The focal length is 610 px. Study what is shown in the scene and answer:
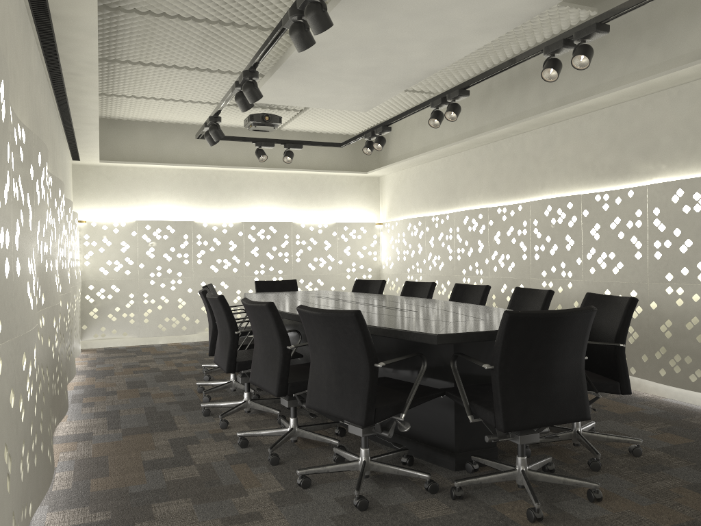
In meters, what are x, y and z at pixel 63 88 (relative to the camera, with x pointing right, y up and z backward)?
(-1.77, 1.07, -3.73)

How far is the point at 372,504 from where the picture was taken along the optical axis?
2343 mm

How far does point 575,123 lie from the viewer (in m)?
4.72

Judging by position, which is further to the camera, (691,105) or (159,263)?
(159,263)

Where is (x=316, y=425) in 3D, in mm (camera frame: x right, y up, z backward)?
(-176, -844, -3152)

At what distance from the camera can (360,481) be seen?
2.35 metres

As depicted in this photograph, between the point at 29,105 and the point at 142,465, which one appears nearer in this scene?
the point at 29,105

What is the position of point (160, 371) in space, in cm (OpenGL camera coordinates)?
(-164, -94, -524)

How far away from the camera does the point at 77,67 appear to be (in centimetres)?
333

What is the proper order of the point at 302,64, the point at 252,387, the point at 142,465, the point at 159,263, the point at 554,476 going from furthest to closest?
the point at 159,263 > the point at 252,387 > the point at 302,64 > the point at 142,465 > the point at 554,476

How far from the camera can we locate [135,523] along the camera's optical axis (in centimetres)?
221

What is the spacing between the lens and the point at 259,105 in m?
6.08

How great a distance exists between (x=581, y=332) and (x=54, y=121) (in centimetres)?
357

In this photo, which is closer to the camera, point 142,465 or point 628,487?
point 628,487

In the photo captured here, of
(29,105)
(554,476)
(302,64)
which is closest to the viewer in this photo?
(554,476)

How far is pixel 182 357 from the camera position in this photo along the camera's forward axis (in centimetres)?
596

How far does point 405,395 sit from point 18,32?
2.05 meters

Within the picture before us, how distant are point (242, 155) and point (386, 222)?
1968mm

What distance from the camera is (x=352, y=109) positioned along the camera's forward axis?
16.1 ft

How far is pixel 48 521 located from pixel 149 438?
1.02 meters

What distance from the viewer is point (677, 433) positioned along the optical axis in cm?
321

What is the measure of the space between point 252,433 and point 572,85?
3.58 meters

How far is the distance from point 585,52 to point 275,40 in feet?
5.08
